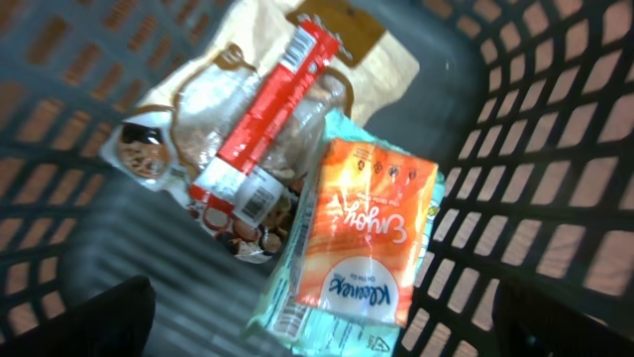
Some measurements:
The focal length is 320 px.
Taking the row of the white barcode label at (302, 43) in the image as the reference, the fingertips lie below it.
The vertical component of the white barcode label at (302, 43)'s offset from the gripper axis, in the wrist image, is 2 in up.
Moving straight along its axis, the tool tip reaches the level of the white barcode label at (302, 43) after 8 in.
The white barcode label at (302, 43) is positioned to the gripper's left.
